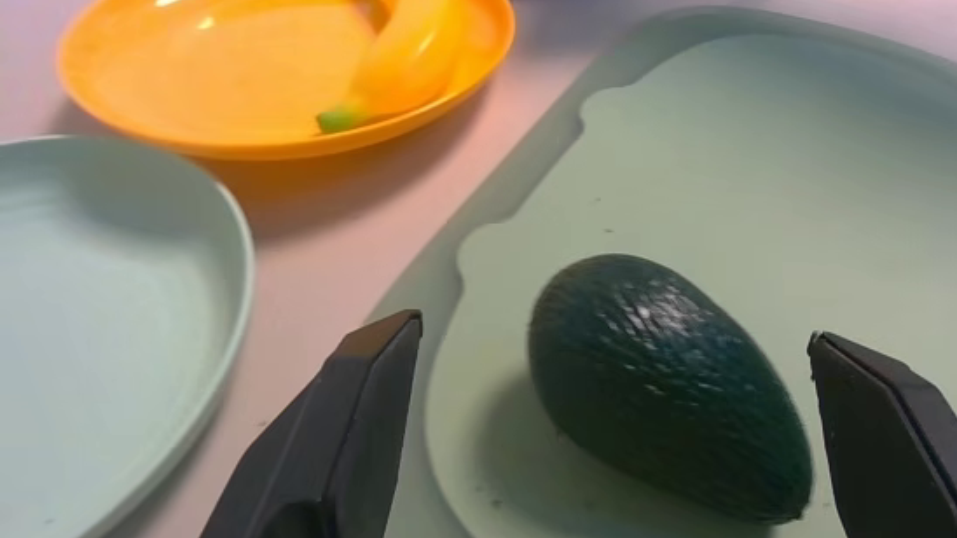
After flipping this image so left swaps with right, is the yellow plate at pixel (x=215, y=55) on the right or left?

right

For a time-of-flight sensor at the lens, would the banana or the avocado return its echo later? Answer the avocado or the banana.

the banana

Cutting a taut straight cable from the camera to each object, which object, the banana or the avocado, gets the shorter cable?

the avocado

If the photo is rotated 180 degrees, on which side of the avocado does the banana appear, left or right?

right

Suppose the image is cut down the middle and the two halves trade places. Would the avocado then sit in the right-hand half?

no

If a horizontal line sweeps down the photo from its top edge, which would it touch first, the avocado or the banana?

the banana

